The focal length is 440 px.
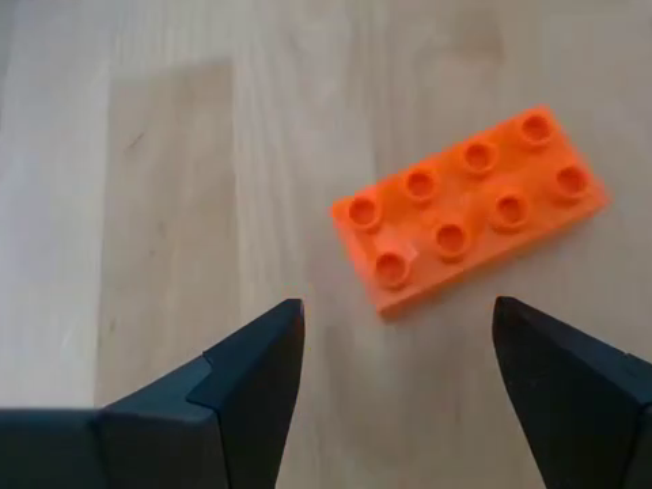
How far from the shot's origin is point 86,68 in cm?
18.0

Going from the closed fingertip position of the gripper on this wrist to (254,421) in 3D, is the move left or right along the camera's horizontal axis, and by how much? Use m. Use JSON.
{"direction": "left", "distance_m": 0.030}

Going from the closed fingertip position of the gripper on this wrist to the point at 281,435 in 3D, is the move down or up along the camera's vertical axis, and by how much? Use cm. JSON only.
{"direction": "down", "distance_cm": 1.8}

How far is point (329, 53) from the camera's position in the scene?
0.156m

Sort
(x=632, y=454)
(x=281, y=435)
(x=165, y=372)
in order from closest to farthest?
(x=632, y=454)
(x=281, y=435)
(x=165, y=372)

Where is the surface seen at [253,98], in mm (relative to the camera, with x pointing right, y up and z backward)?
(-25, 51, -158)

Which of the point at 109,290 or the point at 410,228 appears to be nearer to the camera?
the point at 410,228

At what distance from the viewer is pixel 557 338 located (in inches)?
3.05

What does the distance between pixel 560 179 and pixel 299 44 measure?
4.07 inches

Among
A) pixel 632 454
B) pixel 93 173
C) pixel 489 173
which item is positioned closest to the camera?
pixel 632 454

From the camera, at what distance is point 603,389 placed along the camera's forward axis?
0.205 ft

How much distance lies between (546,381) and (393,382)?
0.048 meters

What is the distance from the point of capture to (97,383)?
138 millimetres

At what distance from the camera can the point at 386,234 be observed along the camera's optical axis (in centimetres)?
11.4

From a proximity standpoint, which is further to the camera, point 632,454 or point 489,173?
point 489,173

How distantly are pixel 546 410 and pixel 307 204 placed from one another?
8.9 cm

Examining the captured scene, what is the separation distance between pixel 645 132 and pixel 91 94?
0.633 ft

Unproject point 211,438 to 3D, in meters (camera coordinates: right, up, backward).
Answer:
(-0.015, -0.025, -0.057)

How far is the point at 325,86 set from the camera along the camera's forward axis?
0.153 meters

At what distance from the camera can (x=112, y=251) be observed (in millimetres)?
151

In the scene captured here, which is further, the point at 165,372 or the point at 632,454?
the point at 165,372

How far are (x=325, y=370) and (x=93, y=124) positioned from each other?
0.416ft

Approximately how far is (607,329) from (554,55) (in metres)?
0.088

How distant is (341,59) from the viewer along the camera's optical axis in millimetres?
154

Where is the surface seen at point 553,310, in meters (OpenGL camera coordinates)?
(0.062, -0.018, -0.115)

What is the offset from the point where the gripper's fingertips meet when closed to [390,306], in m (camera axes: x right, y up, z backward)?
(-0.002, 0.004, -0.004)

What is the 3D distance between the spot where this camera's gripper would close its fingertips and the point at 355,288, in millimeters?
24
